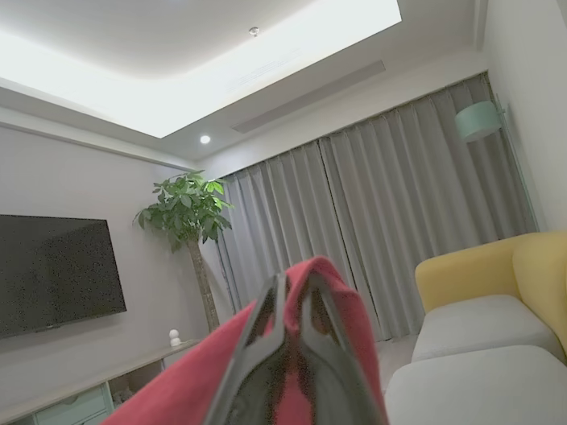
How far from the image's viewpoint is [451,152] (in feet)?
11.548

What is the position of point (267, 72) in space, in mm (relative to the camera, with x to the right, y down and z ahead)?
(-127, -1129, 3351)

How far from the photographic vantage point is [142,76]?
320.7 centimetres

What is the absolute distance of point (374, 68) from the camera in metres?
3.580

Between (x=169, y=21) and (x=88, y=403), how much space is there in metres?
2.417

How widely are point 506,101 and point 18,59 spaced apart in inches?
135.79

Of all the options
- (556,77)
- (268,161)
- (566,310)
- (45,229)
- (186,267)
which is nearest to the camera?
(566,310)

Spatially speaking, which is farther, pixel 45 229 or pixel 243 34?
pixel 243 34

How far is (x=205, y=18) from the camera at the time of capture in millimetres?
2798

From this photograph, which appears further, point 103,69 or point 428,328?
point 103,69

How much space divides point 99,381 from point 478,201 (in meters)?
3.166

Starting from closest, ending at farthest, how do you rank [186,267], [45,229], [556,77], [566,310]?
[566,310], [556,77], [45,229], [186,267]

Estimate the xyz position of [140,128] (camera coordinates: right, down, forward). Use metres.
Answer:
(-1.243, -0.726, 3.550)

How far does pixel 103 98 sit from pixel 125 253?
4.105 ft

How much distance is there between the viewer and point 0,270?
2.231 m

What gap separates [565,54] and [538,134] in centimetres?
84.5

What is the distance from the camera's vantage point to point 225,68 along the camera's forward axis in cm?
336.9

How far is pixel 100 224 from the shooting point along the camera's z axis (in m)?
2.971

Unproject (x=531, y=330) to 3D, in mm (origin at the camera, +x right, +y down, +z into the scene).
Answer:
(999, 473, 1524)

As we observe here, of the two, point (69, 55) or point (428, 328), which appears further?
point (69, 55)

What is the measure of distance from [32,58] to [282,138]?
7.172 ft

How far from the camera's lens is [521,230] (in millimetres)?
3235

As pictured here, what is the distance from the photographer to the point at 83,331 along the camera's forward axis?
2.592m
